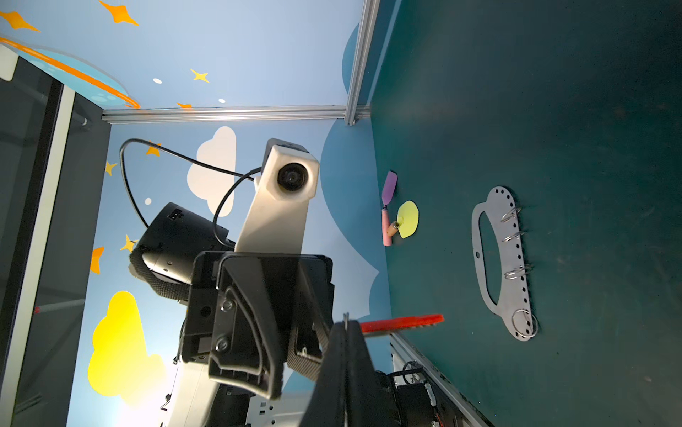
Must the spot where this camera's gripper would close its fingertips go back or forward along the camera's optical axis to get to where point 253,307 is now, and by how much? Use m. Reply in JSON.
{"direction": "forward", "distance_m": 0.031}

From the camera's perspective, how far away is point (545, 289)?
0.723 ft

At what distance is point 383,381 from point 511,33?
1.776 feet

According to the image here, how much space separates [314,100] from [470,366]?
0.824 m

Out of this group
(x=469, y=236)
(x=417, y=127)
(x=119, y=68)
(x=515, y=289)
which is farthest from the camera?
(x=119, y=68)

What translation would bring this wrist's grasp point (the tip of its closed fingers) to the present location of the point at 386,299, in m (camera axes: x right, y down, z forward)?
(0.145, 0.269, 0.692)

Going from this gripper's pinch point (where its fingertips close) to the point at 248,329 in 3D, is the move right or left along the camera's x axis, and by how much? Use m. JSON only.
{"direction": "left", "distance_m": 0.054}

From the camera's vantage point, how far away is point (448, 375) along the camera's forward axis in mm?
408

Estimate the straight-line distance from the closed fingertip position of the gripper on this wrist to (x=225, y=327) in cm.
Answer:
8.3

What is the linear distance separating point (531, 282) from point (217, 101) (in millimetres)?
974

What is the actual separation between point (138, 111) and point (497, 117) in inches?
43.57

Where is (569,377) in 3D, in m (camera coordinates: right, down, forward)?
(0.191, 0.145, 0.203)

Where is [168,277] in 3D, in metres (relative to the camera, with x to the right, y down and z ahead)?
(-0.171, 0.075, 0.234)

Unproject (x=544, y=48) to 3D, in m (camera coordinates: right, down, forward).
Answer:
(0.178, -0.121, 0.211)

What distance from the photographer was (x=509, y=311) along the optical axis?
26.2 cm

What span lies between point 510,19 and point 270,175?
0.285m

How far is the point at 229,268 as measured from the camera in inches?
5.62

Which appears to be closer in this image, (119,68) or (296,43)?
(296,43)

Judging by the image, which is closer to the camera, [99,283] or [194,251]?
[194,251]

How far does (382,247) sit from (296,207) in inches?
27.02

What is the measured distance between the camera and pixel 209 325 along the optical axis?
16.7 cm

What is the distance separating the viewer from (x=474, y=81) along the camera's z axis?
0.309 m

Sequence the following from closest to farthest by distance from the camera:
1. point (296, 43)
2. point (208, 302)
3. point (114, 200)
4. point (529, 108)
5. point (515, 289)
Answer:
point (208, 302)
point (529, 108)
point (515, 289)
point (296, 43)
point (114, 200)

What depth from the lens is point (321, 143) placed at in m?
0.903

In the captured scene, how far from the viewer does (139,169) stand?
828 millimetres

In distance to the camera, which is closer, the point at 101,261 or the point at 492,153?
the point at 492,153

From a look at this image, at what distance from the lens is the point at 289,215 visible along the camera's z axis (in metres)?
0.174
